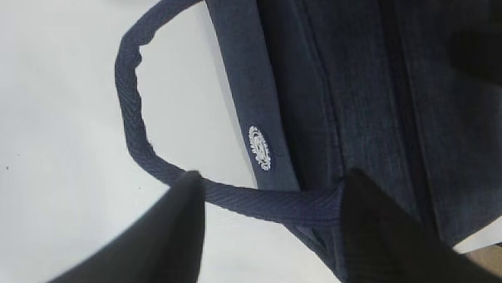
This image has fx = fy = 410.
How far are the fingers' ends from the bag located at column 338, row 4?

Approx. 0.089 meters.

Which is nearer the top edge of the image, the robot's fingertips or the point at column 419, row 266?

The robot's fingertips.

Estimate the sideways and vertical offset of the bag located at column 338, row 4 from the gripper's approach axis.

Right: 0.026 meters, then up: 0.049 meters.

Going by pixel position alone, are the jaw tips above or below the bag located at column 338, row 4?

Below.

